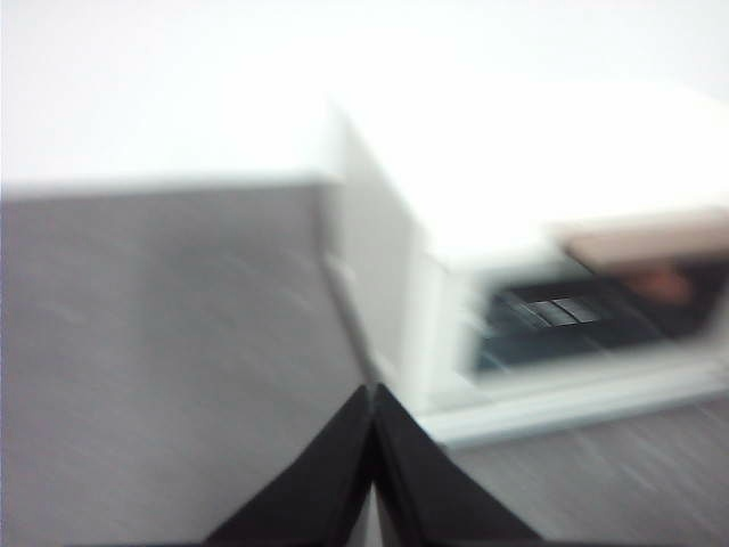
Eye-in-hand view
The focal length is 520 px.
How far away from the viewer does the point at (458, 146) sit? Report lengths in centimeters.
Roughly 37.0 cm.
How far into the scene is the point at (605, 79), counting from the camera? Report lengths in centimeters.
Roughly 78.2 cm.
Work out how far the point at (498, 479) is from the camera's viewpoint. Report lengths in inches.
Roughly 15.4 in.
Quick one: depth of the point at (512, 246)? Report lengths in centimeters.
Roughly 29.6 cm.
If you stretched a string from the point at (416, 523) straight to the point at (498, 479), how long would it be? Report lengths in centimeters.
Roughly 35.5 cm.
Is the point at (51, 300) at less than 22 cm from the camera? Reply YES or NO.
NO.
